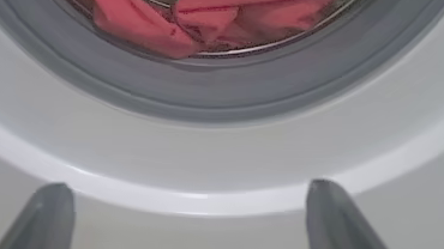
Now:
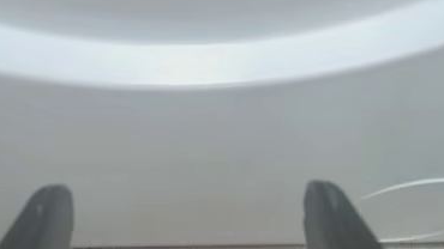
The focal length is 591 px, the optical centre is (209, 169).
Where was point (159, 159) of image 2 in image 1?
out of view
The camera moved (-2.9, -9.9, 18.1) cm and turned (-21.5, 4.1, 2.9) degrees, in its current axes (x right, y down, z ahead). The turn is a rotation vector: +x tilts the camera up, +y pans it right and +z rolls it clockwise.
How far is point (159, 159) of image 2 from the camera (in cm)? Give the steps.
In image 1: out of view, so can't triangulate
Estimated depth ≈ 34.7 cm
